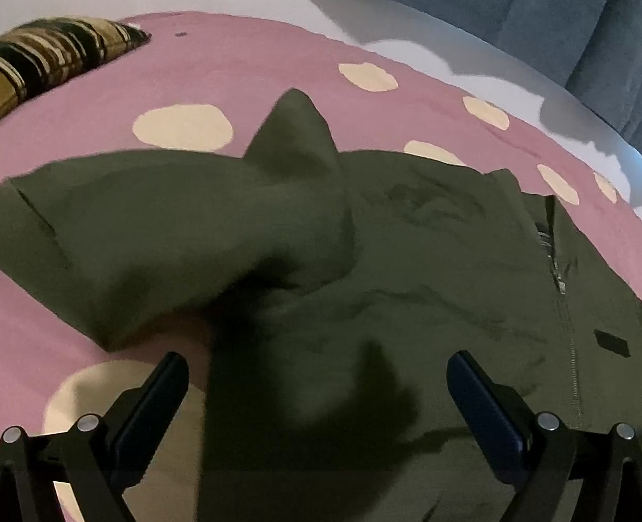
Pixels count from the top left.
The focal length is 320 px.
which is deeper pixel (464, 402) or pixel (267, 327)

Pixel (267, 327).

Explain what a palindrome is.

A palindrome is a word or phrase that reads the same forwards and backwards.

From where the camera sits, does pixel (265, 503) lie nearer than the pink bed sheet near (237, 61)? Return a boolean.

True

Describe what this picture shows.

A dark green zippered jacket lies on a pink cloth with cream spots, with two black gripper fingers in the foreground and a striped item in the top left corner.

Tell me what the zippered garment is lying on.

a pink spotted cloth

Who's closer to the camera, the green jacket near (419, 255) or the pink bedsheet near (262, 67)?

The green jacket.

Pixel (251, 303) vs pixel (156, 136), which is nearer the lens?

Pixel (251, 303).

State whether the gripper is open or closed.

The gripper is open.

